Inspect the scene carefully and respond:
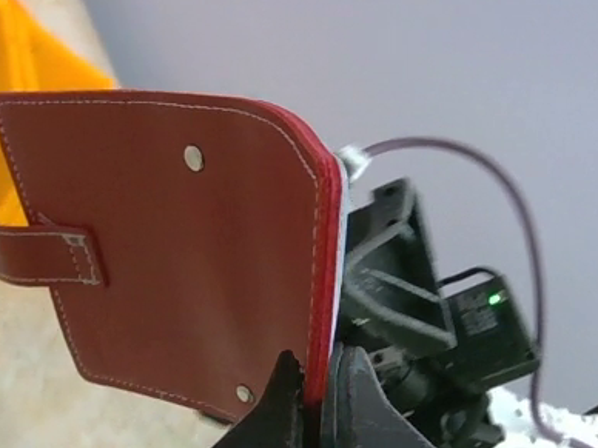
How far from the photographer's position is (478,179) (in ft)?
2.60

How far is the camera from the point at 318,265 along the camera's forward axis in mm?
116

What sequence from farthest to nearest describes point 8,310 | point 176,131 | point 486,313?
point 8,310 > point 486,313 > point 176,131

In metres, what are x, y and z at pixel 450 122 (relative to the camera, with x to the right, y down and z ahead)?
(0.179, -0.119, 0.788)

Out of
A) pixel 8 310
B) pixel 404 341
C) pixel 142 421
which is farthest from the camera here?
pixel 142 421

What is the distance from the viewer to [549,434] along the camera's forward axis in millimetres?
470

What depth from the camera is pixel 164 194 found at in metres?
0.16

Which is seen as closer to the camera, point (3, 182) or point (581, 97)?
point (3, 182)

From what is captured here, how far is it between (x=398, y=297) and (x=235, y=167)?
0.18m

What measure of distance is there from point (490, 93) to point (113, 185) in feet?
2.23

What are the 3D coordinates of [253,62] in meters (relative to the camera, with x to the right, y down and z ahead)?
(-0.054, -0.195, 0.831)

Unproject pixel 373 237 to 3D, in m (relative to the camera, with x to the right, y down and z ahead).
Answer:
(0.035, 0.007, 0.309)

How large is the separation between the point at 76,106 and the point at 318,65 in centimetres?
67.9

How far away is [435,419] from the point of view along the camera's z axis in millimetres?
412

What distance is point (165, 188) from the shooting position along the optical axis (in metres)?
0.16

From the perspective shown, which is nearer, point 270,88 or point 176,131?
point 176,131

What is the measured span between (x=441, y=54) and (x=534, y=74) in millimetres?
107

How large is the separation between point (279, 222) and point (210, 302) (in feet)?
0.14

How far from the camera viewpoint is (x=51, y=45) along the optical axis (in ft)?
1.76

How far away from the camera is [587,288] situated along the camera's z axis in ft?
2.57

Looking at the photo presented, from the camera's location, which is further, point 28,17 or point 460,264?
point 460,264

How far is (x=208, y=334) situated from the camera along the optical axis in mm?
175
